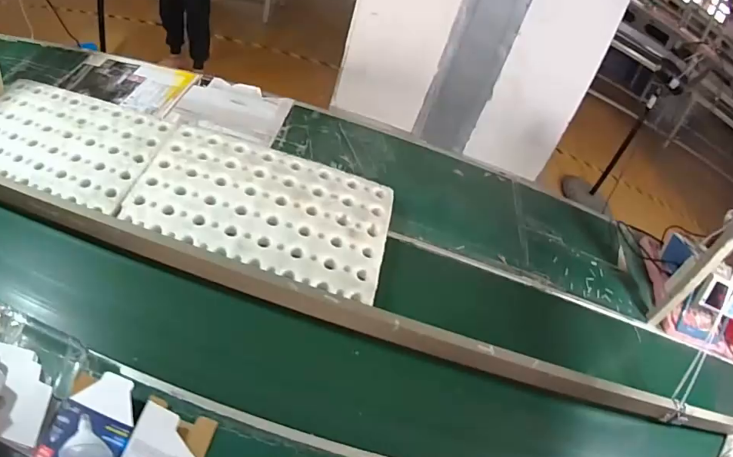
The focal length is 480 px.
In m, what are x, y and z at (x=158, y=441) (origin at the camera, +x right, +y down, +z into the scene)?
(-0.295, 0.324, 0.607)

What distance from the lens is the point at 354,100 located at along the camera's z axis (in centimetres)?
241.6

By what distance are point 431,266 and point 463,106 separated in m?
1.520

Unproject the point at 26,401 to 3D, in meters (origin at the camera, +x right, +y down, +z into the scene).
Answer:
(-0.522, 0.284, 0.572)

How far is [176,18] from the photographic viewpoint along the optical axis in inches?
86.53

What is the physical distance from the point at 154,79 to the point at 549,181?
227.8 cm

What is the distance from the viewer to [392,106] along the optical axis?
2.434 meters

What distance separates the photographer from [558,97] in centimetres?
219.6

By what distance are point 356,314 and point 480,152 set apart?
1.940m

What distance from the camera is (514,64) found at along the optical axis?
6.963ft

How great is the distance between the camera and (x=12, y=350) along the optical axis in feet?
2.017

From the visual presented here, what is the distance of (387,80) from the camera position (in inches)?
90.21

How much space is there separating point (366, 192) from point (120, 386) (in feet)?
2.273

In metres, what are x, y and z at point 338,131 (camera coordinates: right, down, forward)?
(-0.073, -0.265, 1.283)

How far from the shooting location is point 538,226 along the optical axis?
129.4cm

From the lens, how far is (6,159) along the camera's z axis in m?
0.857
